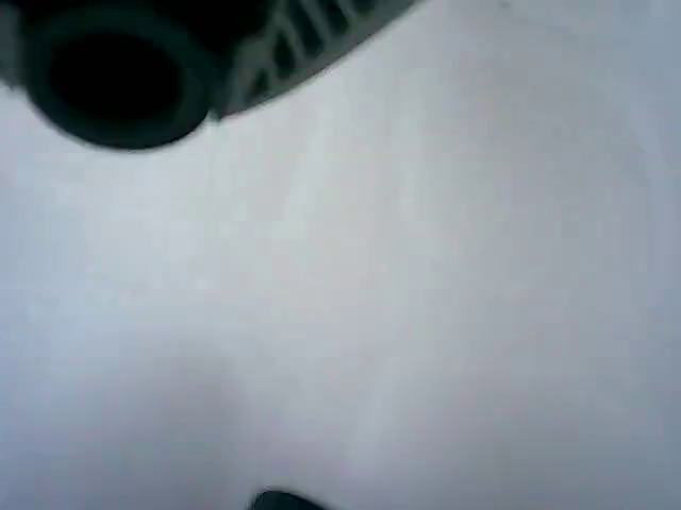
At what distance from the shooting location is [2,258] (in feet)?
0.637

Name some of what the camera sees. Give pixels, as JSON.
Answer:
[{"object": "black sleeve", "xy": [115, 87]}]
